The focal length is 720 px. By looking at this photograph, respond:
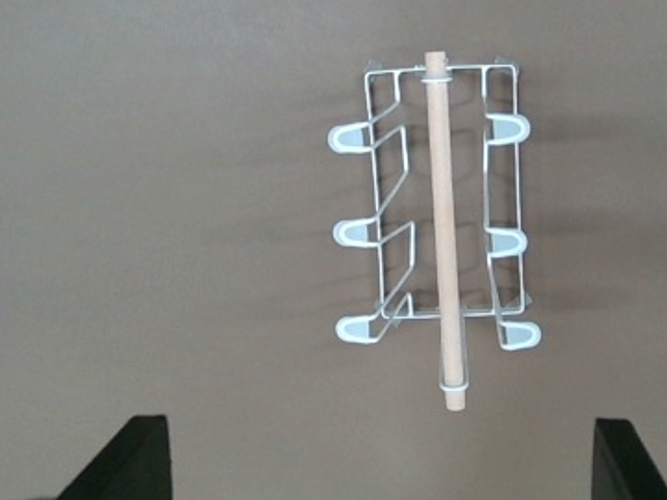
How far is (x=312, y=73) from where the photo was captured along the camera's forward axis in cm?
64.4

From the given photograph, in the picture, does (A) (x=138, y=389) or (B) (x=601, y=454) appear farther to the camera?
(A) (x=138, y=389)

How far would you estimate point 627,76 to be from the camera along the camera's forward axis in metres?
0.596

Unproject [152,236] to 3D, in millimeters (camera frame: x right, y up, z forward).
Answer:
(-169, 15, 709)

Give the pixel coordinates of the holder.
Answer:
(436, 228)

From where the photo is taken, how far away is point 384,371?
0.707m

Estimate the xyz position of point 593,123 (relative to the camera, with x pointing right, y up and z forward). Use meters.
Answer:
(0.232, 0.113, 0.612)

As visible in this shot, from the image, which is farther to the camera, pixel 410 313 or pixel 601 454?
pixel 410 313

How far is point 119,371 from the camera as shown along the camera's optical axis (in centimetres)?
75.2

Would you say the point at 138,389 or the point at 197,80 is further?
the point at 138,389

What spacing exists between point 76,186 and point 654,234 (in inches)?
21.32

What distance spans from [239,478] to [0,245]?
328 millimetres

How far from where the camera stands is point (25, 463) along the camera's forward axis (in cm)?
79.7

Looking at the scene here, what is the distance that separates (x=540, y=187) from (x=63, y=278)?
18.27 inches

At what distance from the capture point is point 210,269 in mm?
709

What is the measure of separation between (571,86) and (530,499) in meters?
0.408

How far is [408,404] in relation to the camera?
0.712 metres

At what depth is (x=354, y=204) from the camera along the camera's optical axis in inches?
26.33
